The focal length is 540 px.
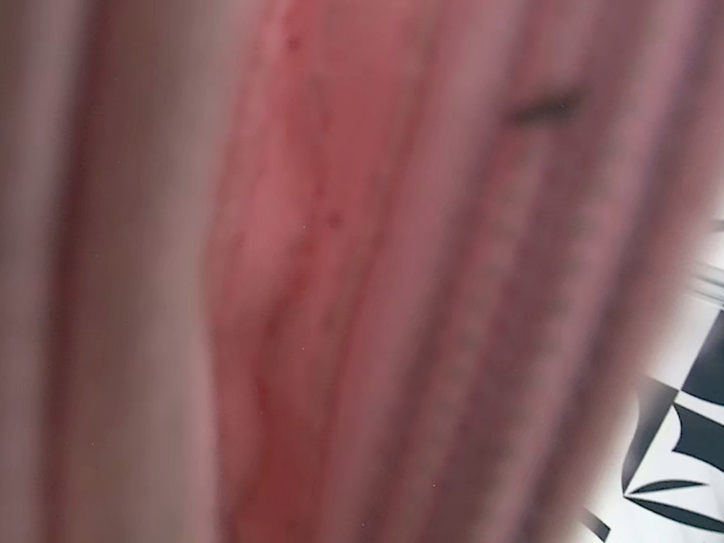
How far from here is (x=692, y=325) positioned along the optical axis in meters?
0.915

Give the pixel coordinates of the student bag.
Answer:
(188, 278)

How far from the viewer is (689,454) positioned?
847 millimetres

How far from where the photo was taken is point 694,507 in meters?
0.819

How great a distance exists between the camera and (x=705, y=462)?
840mm
